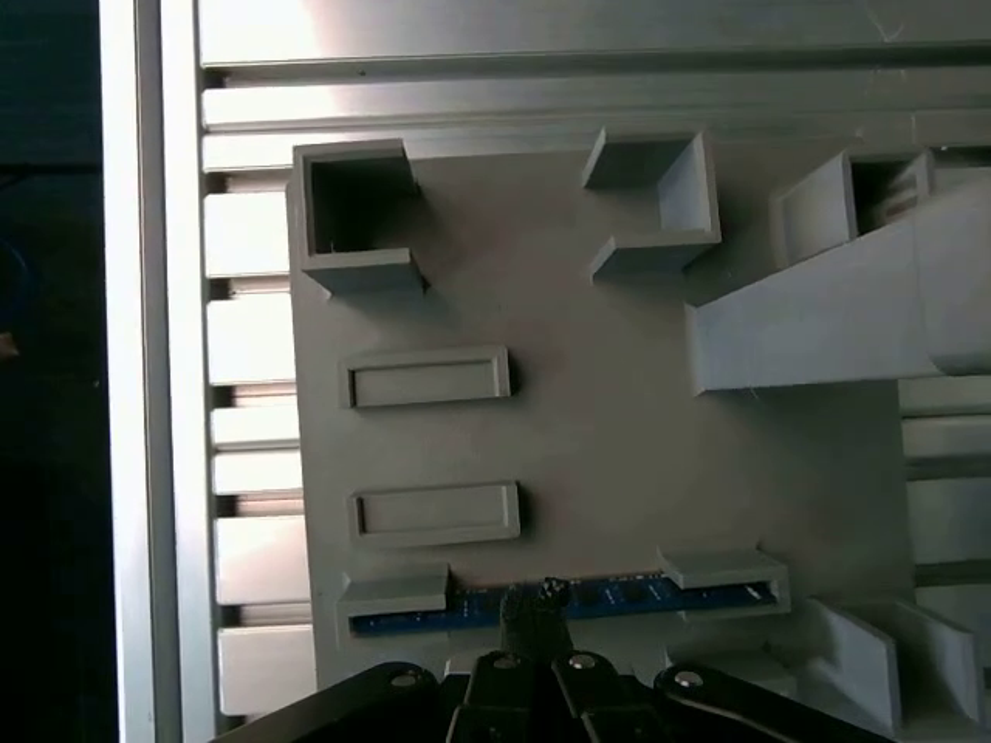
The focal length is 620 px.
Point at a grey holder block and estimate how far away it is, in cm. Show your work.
Position in the image: (449, 514)
Edge pixels: (348, 521), (517, 511)
Span in pixels = sqrt((517 - 348)**2 + (521 - 511)**2) = 169 px
Actual span ~ 5.6 cm
Distance = focal length * actual span / span in pixels = 620 * 5.6 / 169 = 20.5 cm
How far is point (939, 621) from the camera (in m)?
0.19
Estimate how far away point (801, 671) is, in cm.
21.9
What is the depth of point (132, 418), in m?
0.22
